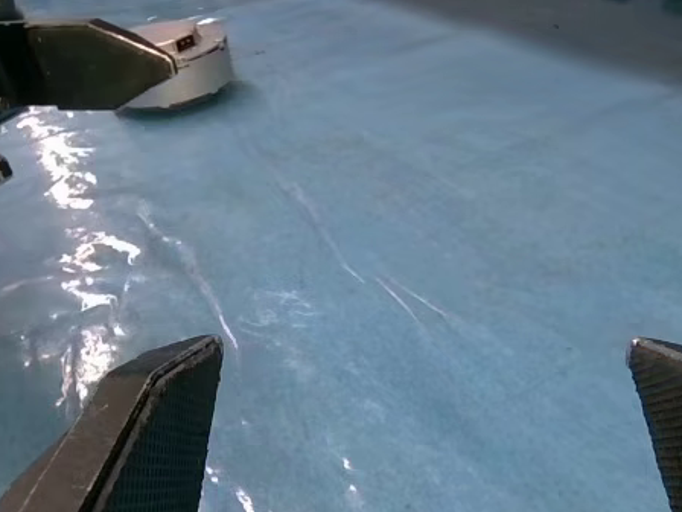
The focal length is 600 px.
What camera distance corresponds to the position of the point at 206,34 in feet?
1.392

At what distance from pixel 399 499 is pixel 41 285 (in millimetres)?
190

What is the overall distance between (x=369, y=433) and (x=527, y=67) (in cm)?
33.6

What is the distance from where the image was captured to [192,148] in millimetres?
373

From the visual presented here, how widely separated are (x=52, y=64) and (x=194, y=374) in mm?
159

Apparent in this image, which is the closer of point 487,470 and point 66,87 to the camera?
point 487,470

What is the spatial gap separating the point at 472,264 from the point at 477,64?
0.810ft

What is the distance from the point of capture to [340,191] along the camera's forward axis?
0.311 metres

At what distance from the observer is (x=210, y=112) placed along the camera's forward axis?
1.382ft

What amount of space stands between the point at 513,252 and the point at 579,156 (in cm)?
9.9

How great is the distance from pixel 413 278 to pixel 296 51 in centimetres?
32.8

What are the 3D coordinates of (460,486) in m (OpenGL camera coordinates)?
(0.033, -0.064, -0.160)

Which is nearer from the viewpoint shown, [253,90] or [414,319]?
[414,319]

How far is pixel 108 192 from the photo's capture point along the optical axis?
333 millimetres

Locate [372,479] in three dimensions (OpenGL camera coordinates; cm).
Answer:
(0.9, -6.4, -16.6)

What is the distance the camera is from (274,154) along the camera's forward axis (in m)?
0.355

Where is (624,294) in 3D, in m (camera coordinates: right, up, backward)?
(0.106, -0.015, -0.220)

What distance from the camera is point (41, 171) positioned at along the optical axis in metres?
0.364

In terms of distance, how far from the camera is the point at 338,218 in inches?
11.38

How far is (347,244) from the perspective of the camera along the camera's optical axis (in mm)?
269

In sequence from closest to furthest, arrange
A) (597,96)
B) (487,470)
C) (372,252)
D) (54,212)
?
1. (487,470)
2. (372,252)
3. (54,212)
4. (597,96)

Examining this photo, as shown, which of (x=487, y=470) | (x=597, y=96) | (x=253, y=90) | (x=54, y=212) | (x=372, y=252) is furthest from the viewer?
(x=253, y=90)

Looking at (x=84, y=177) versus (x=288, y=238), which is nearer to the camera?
(x=288, y=238)
